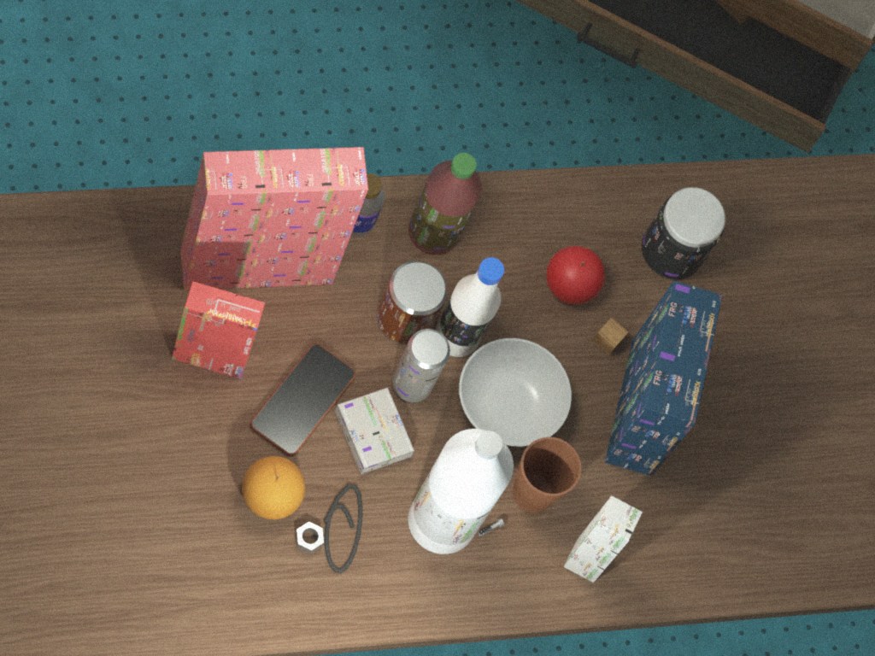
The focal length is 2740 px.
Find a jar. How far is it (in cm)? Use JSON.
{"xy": [684, 233], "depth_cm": 351.4}
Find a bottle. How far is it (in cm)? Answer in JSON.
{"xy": [460, 490], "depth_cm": 321.5}
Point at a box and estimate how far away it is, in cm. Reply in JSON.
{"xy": [664, 378], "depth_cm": 333.5}
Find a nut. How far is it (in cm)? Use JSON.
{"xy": [313, 530], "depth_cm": 340.3}
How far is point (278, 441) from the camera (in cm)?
344.0
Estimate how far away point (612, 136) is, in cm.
472.9
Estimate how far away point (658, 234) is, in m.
3.550
